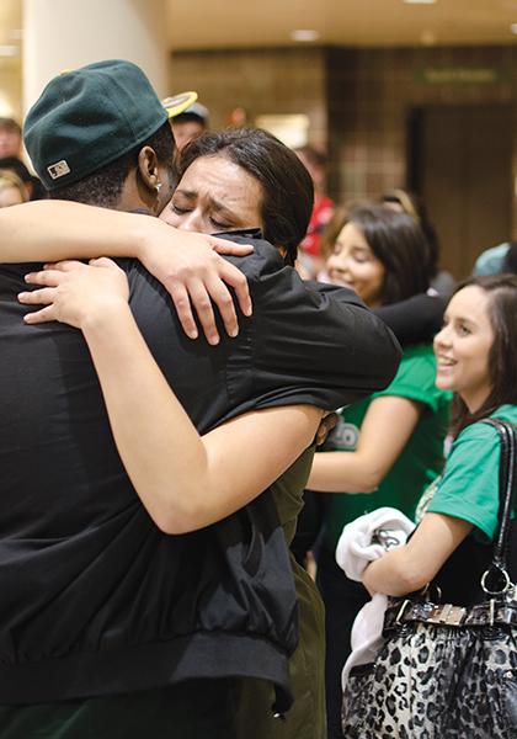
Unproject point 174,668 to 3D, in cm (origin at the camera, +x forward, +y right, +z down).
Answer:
(127, -10, 34)

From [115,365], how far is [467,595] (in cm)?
119

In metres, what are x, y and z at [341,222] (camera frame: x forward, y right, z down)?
(3.62, 0.27, -0.48)

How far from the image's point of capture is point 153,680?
4.18 ft

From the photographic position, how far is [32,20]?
5.04m

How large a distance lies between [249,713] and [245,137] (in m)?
0.80

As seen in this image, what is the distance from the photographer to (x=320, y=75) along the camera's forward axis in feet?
37.8

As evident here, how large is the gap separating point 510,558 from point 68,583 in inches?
43.6

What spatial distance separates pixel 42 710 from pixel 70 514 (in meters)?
0.23

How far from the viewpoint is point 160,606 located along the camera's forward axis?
1285 mm

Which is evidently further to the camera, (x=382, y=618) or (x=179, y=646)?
(x=382, y=618)

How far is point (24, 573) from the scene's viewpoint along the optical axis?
128 cm

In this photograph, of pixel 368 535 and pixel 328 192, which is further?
pixel 328 192

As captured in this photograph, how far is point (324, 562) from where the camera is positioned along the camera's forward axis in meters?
2.95

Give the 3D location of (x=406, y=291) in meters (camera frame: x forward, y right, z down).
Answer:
(3.36, 0.45, -0.24)

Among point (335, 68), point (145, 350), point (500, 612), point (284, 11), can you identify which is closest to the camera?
point (145, 350)

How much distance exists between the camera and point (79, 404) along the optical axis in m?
1.29

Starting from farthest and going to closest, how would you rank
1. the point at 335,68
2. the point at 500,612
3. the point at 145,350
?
the point at 335,68
the point at 500,612
the point at 145,350

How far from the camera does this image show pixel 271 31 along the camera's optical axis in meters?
10.8

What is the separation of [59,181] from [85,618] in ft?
1.81

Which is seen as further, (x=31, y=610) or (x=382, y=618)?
(x=382, y=618)

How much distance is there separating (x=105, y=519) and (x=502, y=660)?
3.37 ft

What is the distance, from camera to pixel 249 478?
4.23 feet
